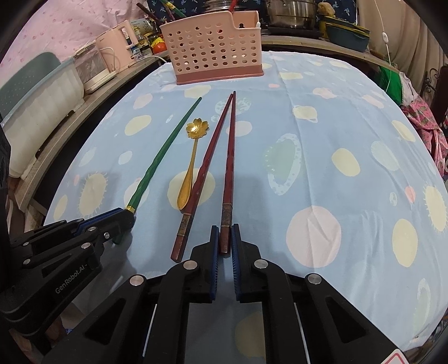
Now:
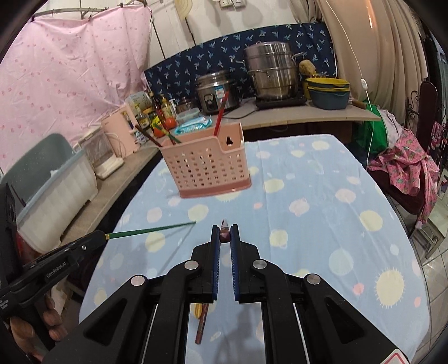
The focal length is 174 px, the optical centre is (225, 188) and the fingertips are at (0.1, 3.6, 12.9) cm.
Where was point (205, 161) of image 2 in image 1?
[213, 37]
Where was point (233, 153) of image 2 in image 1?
[247, 32]
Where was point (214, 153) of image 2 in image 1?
[225, 29]
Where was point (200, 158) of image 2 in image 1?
[207, 33]
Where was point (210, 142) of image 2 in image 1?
[222, 16]
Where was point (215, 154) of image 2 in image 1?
[225, 30]
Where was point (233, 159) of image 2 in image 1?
[246, 39]
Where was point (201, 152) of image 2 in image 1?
[209, 27]
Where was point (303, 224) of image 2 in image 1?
[332, 105]
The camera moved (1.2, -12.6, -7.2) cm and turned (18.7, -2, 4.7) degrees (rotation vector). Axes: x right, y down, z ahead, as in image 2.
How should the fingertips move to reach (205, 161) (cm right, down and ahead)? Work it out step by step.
Same point in image 1: (213, 37)
Lens distortion: too large to triangulate
Estimated depth ≈ 37.1 cm
Right of the camera ≈ -4.1 cm
Down from the camera ≈ -5.9 cm
From the fingertips = (right, down, depth) - fingertips = (-4.1, -5.9, 37.1) - (0.1, 3.6, 12.9) = (-4.2, -9.5, 24.2) cm
Between the fingers? no
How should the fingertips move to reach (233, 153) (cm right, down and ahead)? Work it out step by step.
Same point in image 1: (247, 32)
Lens distortion: too large to triangulate
Estimated depth ≈ 36.5 cm
Right of the camera = (x - centre x) × depth / focal length = (233 - 225) × 36.5 / 174 = 1.7 cm
Down from the camera = (y - centre y) × depth / focal length = (153 - 188) × 36.5 / 174 = -7.3 cm
From the fingertips = (right, down, depth) - fingertips = (1.7, -7.3, 36.5) - (0.1, 3.6, 12.9) = (1.6, -10.9, 23.6) cm
Between the fingers? no
